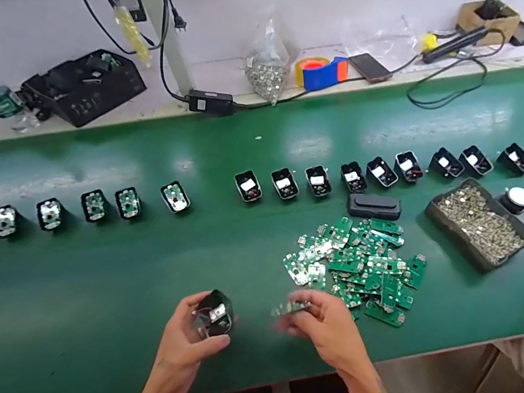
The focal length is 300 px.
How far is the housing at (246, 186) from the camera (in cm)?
64.6
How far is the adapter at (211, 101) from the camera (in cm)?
80.5
